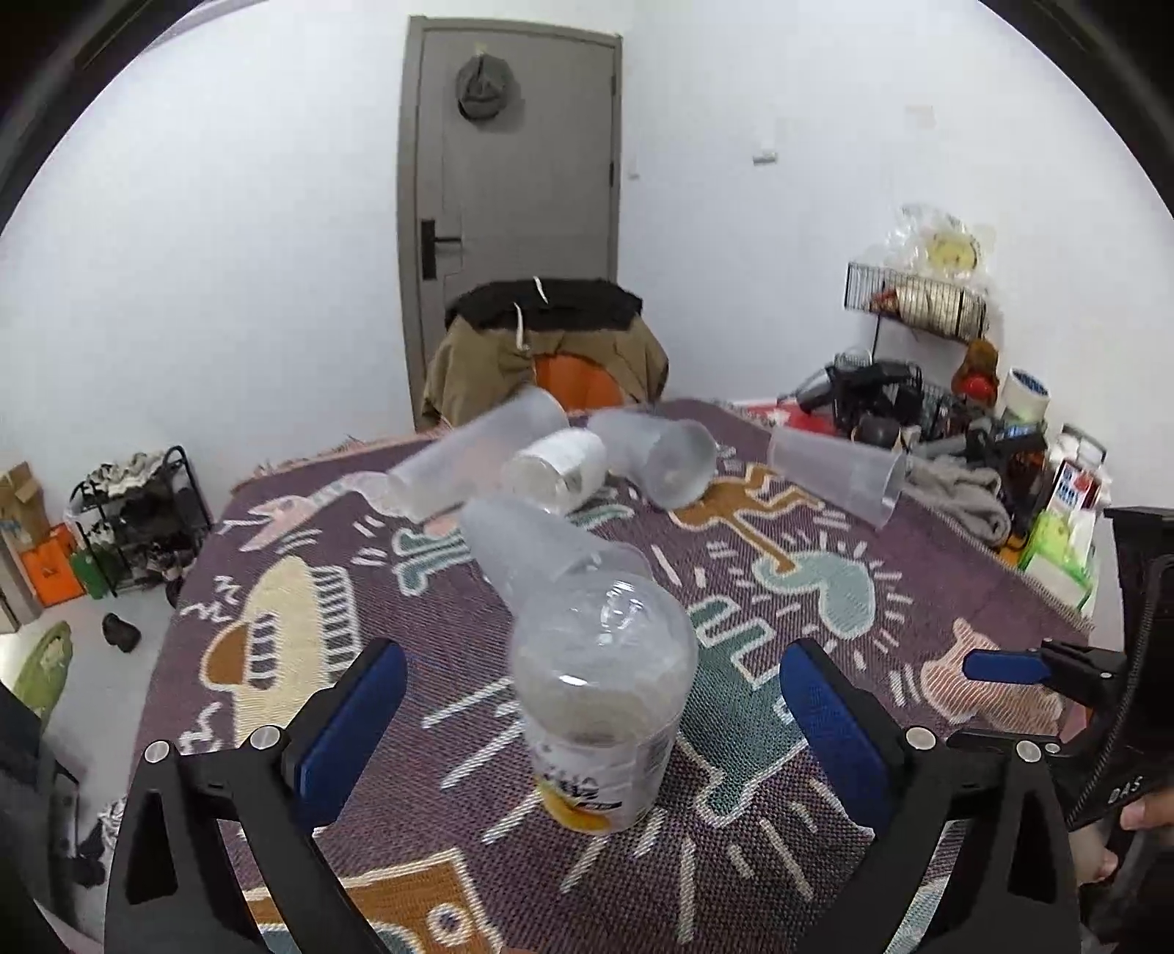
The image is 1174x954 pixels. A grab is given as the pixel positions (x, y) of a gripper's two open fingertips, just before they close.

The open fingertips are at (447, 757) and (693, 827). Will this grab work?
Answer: No

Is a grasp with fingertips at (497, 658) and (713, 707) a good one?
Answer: Yes

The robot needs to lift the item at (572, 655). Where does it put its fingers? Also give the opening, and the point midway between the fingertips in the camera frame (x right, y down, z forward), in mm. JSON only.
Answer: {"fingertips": [[485, 675], [722, 691]], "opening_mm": 83, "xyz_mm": [4, 61, 146]}

